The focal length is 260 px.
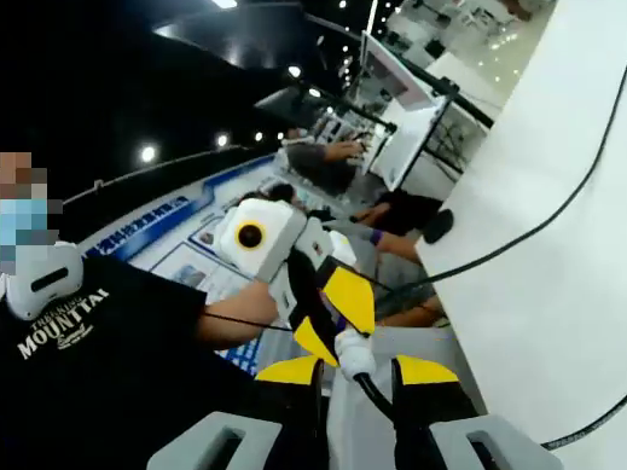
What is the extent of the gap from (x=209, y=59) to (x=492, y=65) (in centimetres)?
328.1

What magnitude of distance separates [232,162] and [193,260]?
222.7 centimetres

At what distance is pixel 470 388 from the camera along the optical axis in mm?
266

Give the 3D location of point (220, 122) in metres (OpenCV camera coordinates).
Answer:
(-1.282, -1.481, 3.032)

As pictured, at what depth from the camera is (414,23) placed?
3547 mm

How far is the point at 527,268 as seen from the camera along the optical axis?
0.816 ft

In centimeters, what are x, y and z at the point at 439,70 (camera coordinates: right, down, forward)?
(97.5, -135.7, 158.2)

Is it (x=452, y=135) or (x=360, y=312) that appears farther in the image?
(x=452, y=135)

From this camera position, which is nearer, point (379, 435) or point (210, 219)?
point (379, 435)

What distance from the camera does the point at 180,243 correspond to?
1.807 m

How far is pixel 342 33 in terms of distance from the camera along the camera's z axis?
52.5 cm

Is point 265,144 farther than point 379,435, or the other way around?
point 265,144

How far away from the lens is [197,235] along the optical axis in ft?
6.420

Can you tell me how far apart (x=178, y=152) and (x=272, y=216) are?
9.685ft

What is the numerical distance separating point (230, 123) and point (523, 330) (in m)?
3.752

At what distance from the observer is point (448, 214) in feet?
1.605

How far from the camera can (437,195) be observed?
66.01 inches

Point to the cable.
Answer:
[372,396]
